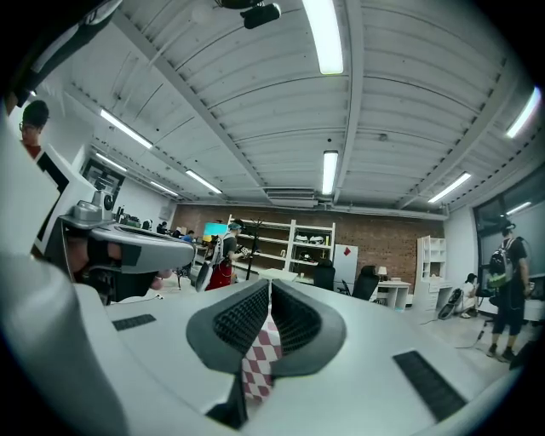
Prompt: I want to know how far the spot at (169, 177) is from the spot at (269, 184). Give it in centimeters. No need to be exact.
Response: Approximately 381 centimeters

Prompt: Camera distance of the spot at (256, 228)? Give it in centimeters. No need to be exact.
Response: Approximately 249 centimeters

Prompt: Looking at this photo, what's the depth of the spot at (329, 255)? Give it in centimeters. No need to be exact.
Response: Approximately 275 centimeters

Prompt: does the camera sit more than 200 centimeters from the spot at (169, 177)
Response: Yes

